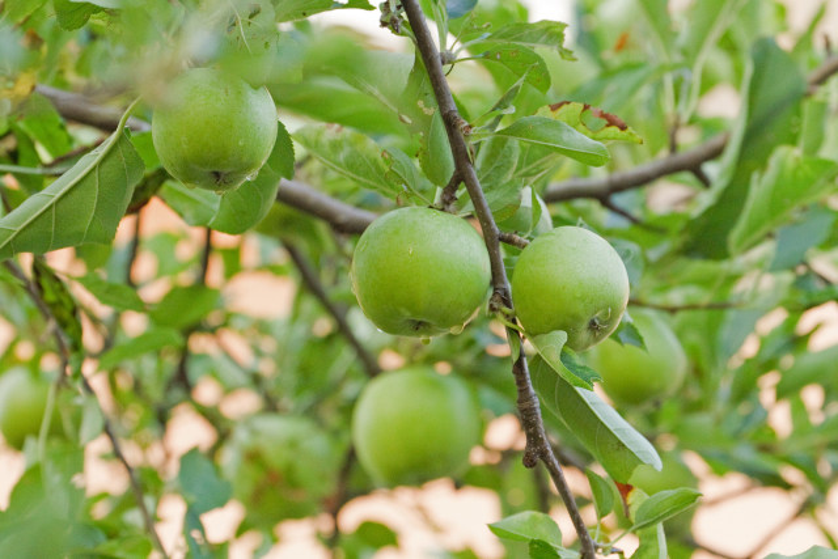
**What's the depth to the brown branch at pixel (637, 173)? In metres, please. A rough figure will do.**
0.82 m.

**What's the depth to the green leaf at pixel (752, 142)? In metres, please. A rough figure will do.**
0.80 m.

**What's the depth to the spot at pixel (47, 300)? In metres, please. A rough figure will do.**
0.65 m.

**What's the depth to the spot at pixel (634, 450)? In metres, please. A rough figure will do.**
0.54 m.

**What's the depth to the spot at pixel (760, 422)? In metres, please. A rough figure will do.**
0.94 m.

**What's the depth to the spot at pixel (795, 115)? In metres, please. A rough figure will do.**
0.80 m.

